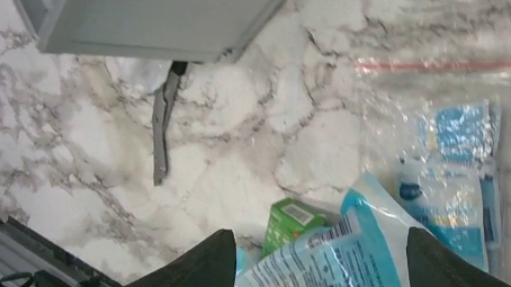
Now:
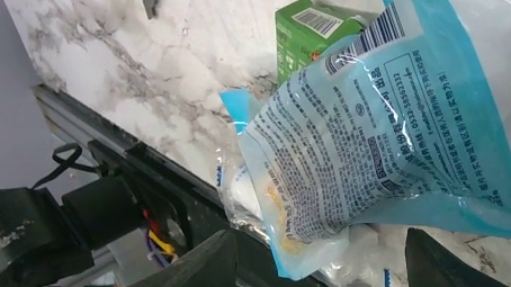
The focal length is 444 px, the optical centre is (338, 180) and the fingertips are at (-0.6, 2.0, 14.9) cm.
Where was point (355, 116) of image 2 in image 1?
[322, 272]
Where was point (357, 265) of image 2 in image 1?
out of view
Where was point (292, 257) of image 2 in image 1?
out of view
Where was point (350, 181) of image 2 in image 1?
out of view
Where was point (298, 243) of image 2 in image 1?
out of view
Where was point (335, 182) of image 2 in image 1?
out of view
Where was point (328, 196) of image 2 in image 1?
out of view
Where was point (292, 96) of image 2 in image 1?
[283, 257]
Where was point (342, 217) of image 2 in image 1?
out of view
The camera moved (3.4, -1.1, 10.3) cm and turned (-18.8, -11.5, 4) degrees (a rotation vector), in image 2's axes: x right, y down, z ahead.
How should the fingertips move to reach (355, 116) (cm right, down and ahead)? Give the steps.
In image 1: (322, 272)
Lens distortion: small
Without the rotation = (322, 272) rotated by (18.8, 11.5, -4) degrees = (414, 122)
Shift in x = 414 - 355 = 59 px
Pixels from centre = 414 - 338 = 76 px
Depth = (focal length × move right - pixels from centre × move ahead) / shift = (444 × 3.4 - 76 × 10.3) / 59 = (1509.6 - 782.8) / 59 = 726.8 / 59 = 12.3 cm
Right of the camera = (x - centre x) × depth / focal length = (355 - 338) × 12.3 / 444 = 0.5 cm
Down from the camera = (y - centre y) × depth / focal length = (116 - 180) × 12.3 / 444 = -1.8 cm
Offset = (right, down, depth) - fingertips = (0.5, -1.8, 12.3) - (-0.6, 2.0, 14.9) = (1.1, -3.8, -2.6) cm
Between the fingers? no
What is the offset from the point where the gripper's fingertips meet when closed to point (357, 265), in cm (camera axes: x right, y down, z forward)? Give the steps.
In image 1: out of view, so can't triangulate
Depth by eye ≈ 19.9 cm
Right of the camera = (x - centre x) × depth / focal length = (357 - 338) × 19.9 / 444 = 0.9 cm
Down from the camera = (y - centre y) × depth / focal length = (265 - 180) × 19.9 / 444 = 3.8 cm
Offset = (right, down, depth) - fingertips = (0.9, 3.8, 19.9) - (-0.6, 2.0, 14.9) = (1.5, 1.8, 5.0) cm
Between the fingers? no
